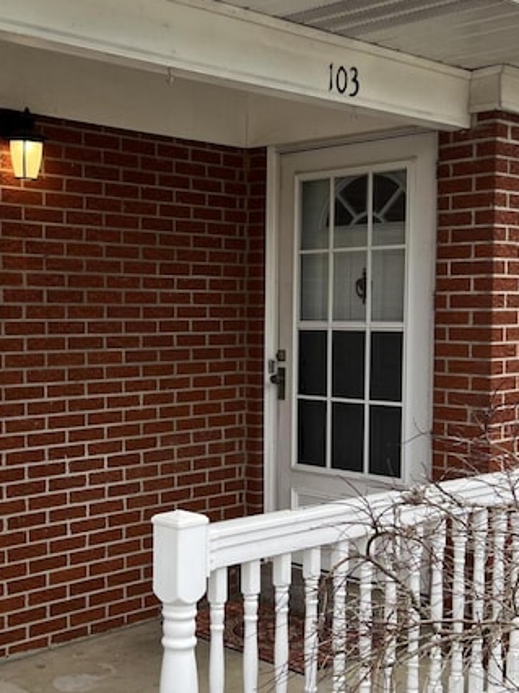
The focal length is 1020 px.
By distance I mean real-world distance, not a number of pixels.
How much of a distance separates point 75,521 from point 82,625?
20.8 inches

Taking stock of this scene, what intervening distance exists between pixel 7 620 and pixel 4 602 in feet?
0.29

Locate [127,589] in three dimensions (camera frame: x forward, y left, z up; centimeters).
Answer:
(518, 68, -125)

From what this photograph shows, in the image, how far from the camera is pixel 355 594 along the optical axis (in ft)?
13.9

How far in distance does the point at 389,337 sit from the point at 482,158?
100 centimetres

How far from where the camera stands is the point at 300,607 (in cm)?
535

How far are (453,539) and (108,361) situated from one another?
2037 mm

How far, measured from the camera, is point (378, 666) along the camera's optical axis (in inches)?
127

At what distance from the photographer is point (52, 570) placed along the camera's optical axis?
4.82 m

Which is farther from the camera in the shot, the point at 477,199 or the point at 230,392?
the point at 230,392

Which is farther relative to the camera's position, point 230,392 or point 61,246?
point 230,392

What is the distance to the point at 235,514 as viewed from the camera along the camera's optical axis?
572 cm

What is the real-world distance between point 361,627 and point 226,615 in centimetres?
195

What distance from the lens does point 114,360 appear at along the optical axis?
5.09 m

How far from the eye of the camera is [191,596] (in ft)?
9.17

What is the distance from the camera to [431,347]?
16.5 feet

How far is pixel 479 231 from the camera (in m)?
4.83

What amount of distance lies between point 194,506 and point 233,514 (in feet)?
0.99

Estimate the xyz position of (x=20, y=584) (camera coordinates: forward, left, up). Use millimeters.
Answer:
(4686, 1121, -1118)

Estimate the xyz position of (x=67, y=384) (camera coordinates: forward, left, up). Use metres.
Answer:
(4.87, 0.93, -0.18)
